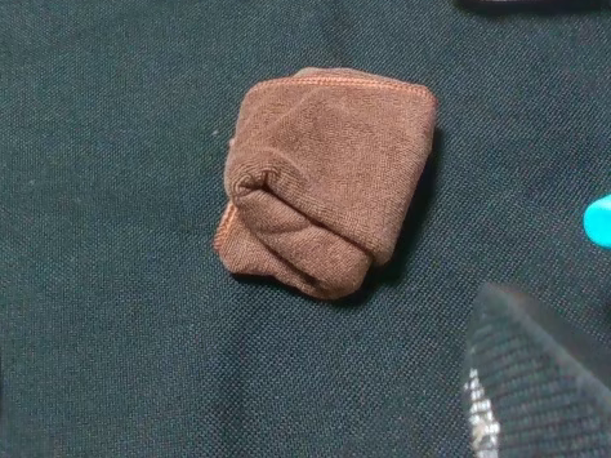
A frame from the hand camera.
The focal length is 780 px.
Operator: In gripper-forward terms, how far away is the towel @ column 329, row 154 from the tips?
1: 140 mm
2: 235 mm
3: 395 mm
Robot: 2
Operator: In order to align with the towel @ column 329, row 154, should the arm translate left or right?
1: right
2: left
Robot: 1
